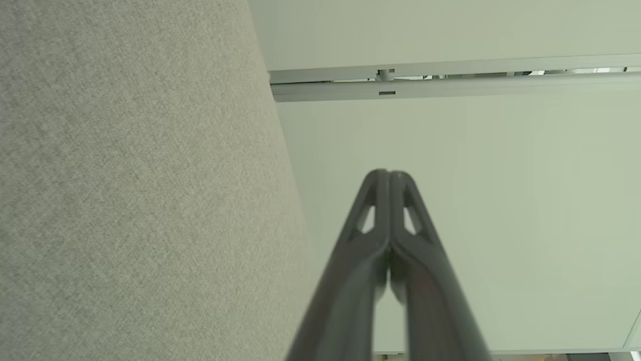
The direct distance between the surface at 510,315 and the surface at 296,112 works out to 895mm.
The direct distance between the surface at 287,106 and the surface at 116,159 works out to 685mm.
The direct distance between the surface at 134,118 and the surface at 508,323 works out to 1271mm.
